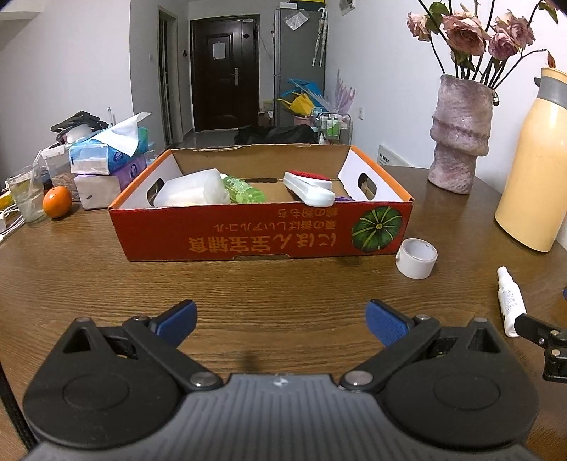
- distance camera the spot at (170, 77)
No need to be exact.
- approximately 3.1 meters
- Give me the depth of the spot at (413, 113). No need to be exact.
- approximately 1.0 meters
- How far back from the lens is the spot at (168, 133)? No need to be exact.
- approximately 3.2 meters
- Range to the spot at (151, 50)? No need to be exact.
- approximately 2.2 meters
